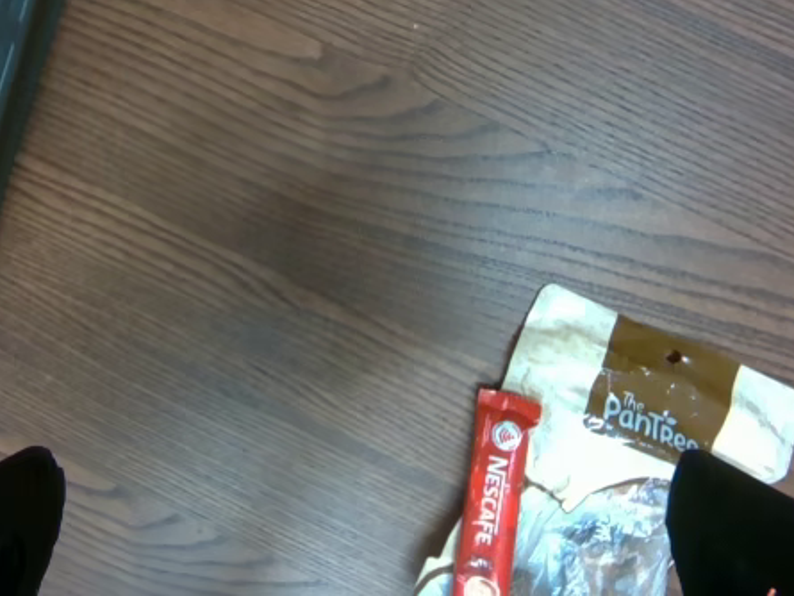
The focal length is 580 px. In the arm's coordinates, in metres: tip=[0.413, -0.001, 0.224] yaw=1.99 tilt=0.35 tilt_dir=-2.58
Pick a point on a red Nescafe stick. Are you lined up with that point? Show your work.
Red Nescafe stick: pixel (509, 411)
Where the gripper would land: (380, 292)
Error right in the image: about 0.069 m
Error up in the image: about -0.060 m
Image right, in the arm's axes = (cos(yaw), sin(yaw)) = (cos(1.99), sin(1.99)) = (-0.407, 0.913)
Image up, in the arm's axes = (-sin(yaw), cos(yaw)) = (-0.913, -0.407)
Move = error right * image right + error up * image up = 0.069 * (-0.407, 0.913) + (-0.060) * (-0.913, -0.407) = (0.027, 0.087) m
Goal = tip + move = (0.413, -0.001) + (0.027, 0.087) = (0.440, 0.086) m
Distance to move = sqrt(0.027^2 + 0.087^2) = 0.091 m
Lined up (within 0.02 m)? 0.091 >= 0.02, so no
